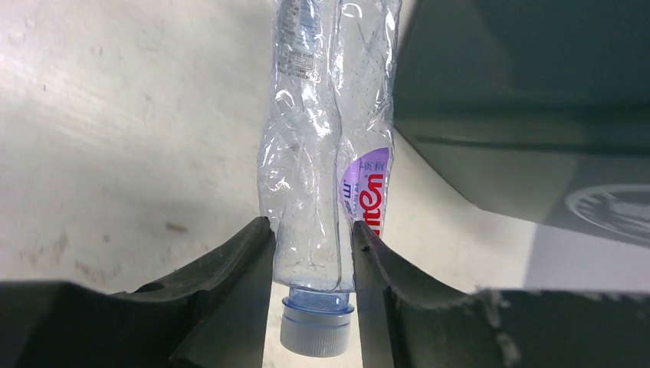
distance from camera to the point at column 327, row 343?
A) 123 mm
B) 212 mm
A
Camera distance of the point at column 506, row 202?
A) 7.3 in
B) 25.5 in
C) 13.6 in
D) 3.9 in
C
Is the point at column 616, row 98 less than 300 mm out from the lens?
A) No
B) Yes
B
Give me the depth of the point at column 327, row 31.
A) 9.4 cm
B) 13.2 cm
B
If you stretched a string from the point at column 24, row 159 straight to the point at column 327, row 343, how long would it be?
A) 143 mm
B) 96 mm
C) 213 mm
A
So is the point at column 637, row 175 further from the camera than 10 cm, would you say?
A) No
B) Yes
B
